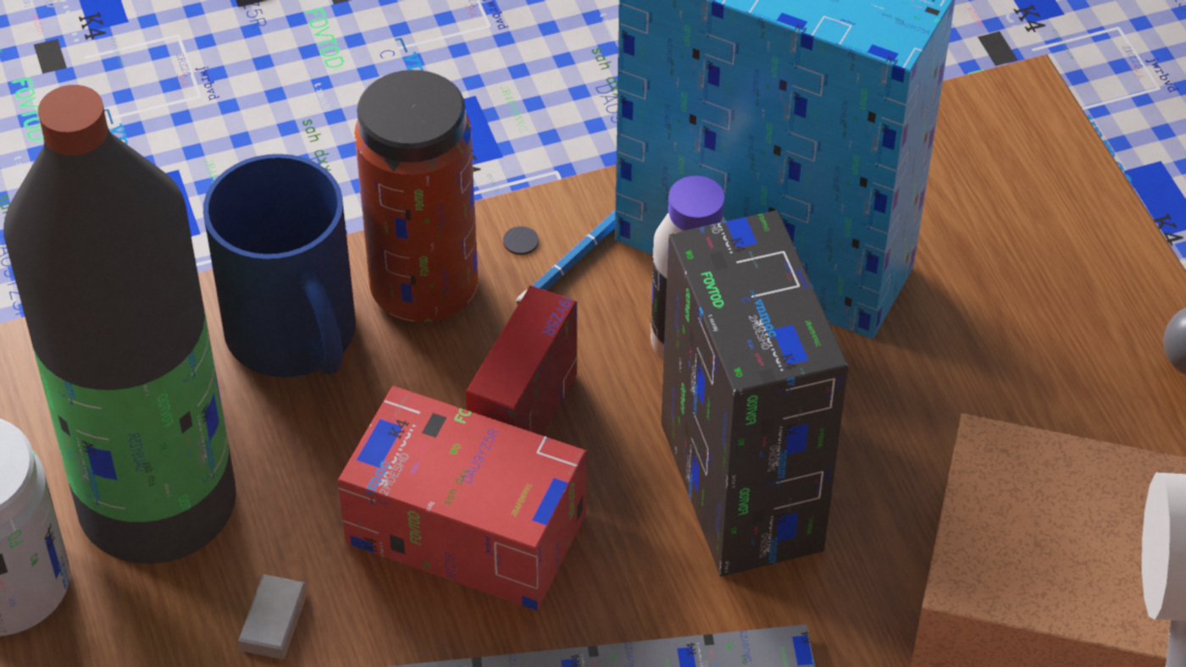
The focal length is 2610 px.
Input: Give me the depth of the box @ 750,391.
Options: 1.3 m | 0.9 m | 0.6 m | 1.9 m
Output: 1.3 m
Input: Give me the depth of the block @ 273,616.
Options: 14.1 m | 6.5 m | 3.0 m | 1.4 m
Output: 1.4 m
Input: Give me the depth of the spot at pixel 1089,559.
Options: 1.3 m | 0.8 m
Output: 1.3 m
